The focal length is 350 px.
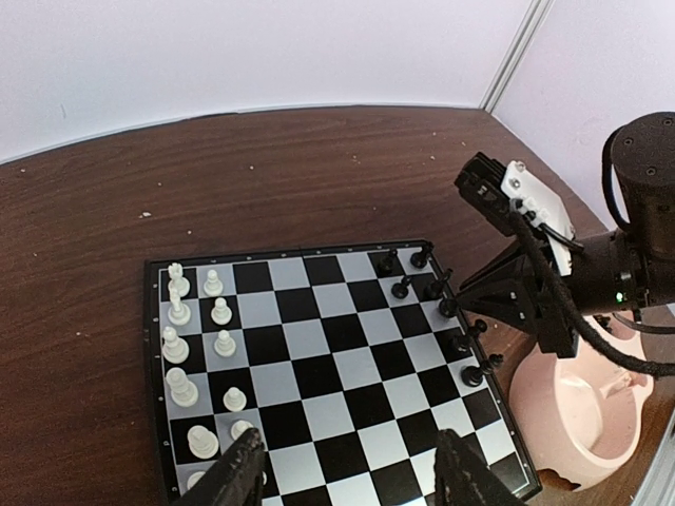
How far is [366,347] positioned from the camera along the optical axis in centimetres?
28.0

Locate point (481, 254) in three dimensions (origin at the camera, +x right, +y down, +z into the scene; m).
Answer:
(0.164, -0.010, 0.413)

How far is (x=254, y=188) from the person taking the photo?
1.261ft

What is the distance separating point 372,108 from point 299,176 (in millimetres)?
264

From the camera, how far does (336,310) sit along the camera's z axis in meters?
0.295

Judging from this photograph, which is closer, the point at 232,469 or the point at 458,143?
the point at 232,469

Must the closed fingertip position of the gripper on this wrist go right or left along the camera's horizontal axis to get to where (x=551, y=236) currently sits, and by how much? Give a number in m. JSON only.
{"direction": "right", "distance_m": 0.124}

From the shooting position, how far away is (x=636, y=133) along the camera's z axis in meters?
0.135

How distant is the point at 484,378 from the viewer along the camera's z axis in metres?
0.286

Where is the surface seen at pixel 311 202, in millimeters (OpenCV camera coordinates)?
(-40, -67, 392)

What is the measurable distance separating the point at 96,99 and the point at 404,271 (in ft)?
1.500

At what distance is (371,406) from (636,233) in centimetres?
21.3

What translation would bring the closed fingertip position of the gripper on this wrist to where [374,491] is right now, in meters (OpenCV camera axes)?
(0.018, 0.104, 0.116)

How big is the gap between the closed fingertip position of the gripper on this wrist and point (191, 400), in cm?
16.5

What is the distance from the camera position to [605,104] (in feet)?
1.805

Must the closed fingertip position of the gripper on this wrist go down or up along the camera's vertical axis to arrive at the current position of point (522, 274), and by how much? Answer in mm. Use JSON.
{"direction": "up", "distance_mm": 45}

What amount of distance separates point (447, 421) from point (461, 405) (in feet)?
0.065

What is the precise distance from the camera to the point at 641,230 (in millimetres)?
144

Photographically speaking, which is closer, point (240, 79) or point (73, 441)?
point (73, 441)

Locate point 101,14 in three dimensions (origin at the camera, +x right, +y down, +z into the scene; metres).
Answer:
(-0.295, -0.300, 0.283)

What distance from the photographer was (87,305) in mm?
247

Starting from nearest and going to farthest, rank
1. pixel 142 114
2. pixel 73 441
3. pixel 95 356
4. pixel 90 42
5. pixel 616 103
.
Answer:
pixel 73 441 < pixel 95 356 < pixel 90 42 < pixel 142 114 < pixel 616 103

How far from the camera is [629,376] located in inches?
11.35

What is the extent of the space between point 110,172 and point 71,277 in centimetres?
15.1

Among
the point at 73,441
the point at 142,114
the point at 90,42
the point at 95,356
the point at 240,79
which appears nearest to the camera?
the point at 73,441

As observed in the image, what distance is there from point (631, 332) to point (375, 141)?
44.5cm

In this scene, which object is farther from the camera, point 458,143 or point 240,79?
point 458,143
